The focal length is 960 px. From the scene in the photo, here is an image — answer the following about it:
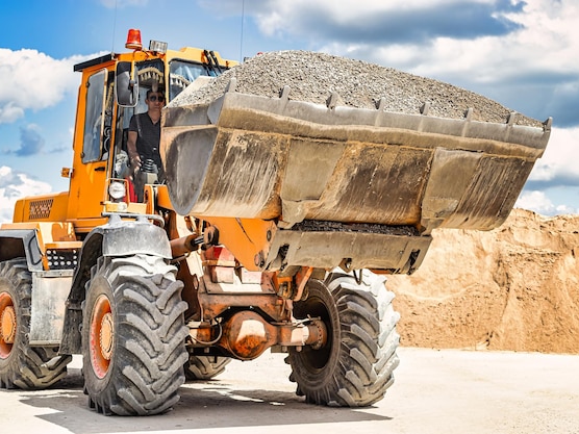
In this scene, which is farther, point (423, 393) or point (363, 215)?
point (423, 393)

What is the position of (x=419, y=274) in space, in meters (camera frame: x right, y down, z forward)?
(2.98, 1.31, 22.05)

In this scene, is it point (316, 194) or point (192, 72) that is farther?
point (192, 72)

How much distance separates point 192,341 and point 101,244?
1.32 meters

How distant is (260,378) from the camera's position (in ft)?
41.6

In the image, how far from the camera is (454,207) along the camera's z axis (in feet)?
26.6

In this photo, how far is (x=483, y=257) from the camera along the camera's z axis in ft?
72.1

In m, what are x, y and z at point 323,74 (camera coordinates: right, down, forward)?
(0.27, -1.16, 7.81)

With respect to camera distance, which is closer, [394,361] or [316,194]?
[316,194]

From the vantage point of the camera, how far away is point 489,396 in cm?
1102

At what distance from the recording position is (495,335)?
65.1ft

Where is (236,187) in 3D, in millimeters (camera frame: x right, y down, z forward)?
(-405, -225, 7412)

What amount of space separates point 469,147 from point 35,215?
6131 mm

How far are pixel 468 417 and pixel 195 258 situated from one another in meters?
2.98

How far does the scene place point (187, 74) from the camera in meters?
9.92

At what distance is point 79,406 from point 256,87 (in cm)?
388

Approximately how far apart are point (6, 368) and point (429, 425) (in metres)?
4.96

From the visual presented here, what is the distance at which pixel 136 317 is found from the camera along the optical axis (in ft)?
26.3

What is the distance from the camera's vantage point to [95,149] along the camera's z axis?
33.7 feet

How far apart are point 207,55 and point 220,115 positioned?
3379 mm

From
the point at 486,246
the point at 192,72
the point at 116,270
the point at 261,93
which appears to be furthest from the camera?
the point at 486,246

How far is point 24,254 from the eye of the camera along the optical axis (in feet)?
36.8

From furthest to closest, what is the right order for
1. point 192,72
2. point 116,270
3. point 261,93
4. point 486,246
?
point 486,246
point 192,72
point 116,270
point 261,93
